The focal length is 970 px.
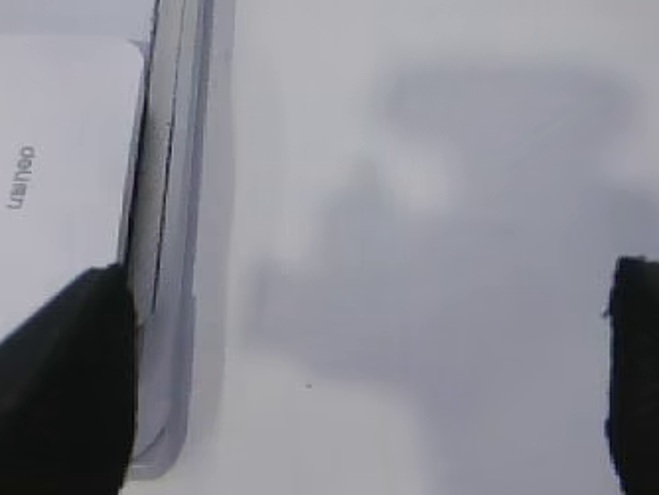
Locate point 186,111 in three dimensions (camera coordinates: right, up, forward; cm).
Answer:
(-5.3, 5.0, 35.9)

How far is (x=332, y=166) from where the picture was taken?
0.36m

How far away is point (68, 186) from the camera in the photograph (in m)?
0.30

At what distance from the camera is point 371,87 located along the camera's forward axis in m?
0.38

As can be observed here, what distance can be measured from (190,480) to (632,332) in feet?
0.72

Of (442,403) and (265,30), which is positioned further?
(265,30)

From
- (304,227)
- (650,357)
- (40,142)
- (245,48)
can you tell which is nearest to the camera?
(650,357)

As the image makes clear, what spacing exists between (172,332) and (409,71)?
14.6cm

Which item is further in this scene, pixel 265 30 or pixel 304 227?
pixel 265 30

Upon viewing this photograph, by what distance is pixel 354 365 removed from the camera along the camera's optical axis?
32.7 centimetres

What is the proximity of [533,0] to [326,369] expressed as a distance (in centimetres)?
19.0

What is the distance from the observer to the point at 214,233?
349mm

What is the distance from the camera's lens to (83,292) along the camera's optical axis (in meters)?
0.11

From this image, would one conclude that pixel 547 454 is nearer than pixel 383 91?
Yes

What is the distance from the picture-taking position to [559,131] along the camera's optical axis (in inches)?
14.75

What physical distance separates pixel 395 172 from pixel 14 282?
14.2 centimetres

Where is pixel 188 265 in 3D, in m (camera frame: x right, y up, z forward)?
(-0.049, -0.006, 0.342)

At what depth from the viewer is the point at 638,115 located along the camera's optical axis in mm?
379

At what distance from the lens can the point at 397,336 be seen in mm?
332

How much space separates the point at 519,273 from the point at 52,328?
0.855ft

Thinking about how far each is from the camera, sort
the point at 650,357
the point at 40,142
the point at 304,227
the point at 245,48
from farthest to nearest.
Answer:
the point at 245,48
the point at 304,227
the point at 40,142
the point at 650,357

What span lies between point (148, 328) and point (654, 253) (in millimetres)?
179

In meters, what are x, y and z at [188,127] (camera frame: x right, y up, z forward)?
(-0.052, 0.044, 0.358)
